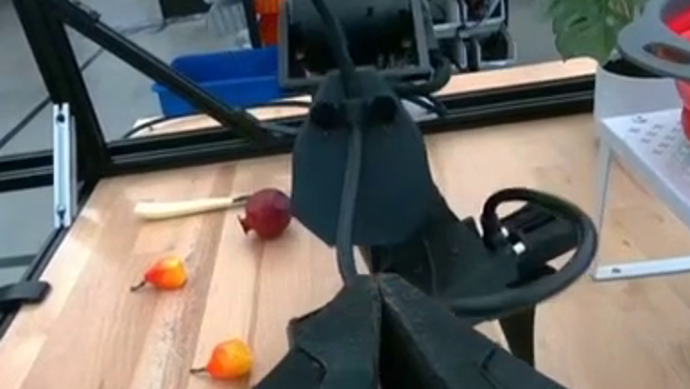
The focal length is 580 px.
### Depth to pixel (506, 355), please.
0.073 m

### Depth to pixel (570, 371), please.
0.399 m

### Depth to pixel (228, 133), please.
0.750 m

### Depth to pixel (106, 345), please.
0.470 m

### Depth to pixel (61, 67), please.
0.654 m

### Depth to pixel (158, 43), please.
3.602 m

